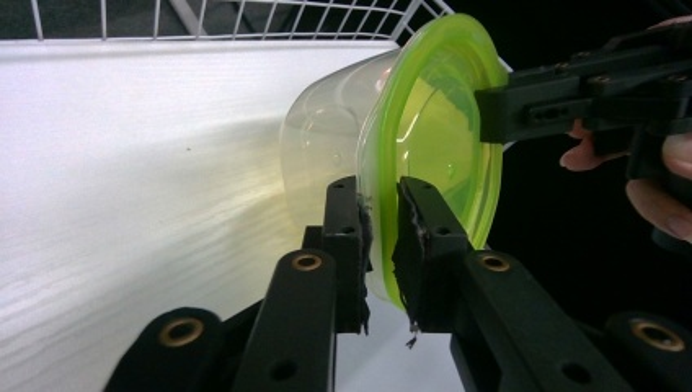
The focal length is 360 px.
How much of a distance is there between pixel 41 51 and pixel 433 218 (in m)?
0.184

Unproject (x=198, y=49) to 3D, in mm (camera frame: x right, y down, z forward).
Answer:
(-86, -85, 204)

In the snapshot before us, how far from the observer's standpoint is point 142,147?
15.3 centimetres

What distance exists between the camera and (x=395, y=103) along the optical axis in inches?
4.22

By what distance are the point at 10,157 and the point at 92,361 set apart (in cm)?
8.1

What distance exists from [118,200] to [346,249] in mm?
106

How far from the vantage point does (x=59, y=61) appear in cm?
15.7

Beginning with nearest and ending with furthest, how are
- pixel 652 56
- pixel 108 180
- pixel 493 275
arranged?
pixel 493 275
pixel 108 180
pixel 652 56

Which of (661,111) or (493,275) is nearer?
(493,275)

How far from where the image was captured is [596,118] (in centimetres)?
14.4

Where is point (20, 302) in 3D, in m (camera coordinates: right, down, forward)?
(-0.097, 0.032, 0.104)

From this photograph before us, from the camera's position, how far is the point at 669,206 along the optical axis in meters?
0.161

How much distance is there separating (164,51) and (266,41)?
0.074m

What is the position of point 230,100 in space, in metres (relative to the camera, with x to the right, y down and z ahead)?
(-0.064, -0.053, 0.195)

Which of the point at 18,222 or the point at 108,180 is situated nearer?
the point at 18,222

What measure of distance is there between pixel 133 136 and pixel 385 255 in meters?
0.124

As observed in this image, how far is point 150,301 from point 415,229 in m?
0.095

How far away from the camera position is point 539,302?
59mm

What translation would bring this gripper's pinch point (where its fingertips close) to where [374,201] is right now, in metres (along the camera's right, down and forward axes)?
(-0.001, -0.006, -0.011)

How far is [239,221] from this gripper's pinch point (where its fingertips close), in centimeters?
6.9

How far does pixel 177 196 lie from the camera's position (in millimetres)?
147

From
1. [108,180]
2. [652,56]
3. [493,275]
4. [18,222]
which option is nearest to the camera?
[493,275]

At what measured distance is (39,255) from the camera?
4.46 inches

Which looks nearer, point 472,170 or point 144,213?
point 144,213

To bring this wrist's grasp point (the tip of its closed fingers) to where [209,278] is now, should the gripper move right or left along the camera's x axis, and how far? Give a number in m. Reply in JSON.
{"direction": "left", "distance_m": 0.062}

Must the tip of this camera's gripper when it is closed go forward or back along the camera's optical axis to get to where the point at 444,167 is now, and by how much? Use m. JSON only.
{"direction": "forward", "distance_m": 0.053}

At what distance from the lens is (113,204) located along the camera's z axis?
0.439 feet
